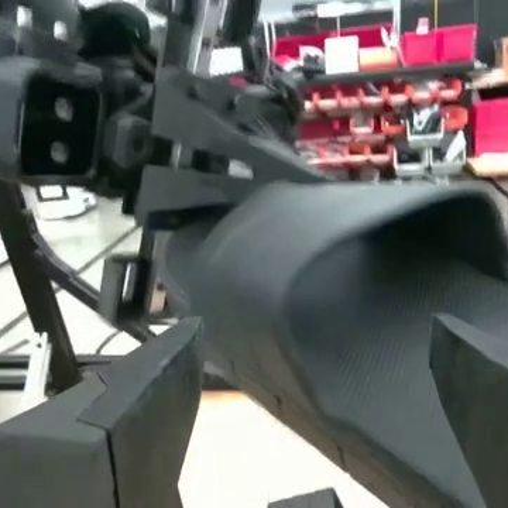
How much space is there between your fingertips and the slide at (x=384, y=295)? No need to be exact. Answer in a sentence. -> Distance from the claw tips to the slide at (x=384, y=295) is estimated at 0.06 metres.
